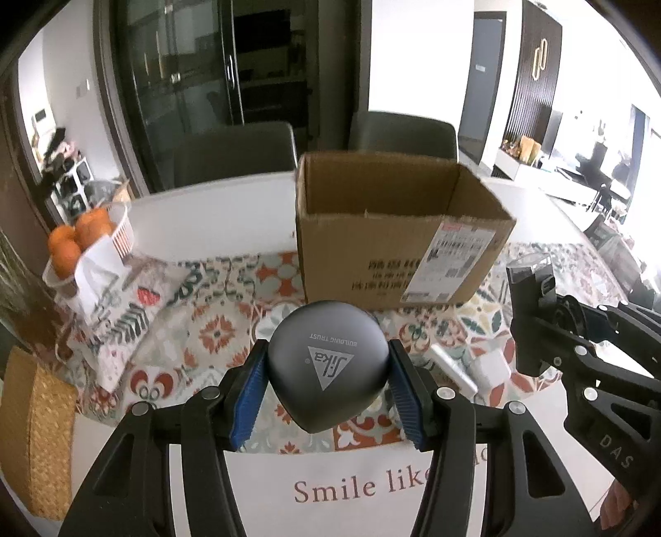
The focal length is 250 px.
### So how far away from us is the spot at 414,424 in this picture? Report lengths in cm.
I'd say 7.3 cm.

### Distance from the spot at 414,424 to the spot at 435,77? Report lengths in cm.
roughly 161.9 cm

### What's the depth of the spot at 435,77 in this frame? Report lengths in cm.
Estimated at 99.3 cm.

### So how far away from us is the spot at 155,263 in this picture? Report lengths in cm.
Its depth is about 32.3 cm.

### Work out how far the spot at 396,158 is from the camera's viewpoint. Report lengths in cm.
30.8 cm.

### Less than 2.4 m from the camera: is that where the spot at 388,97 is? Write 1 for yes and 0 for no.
1

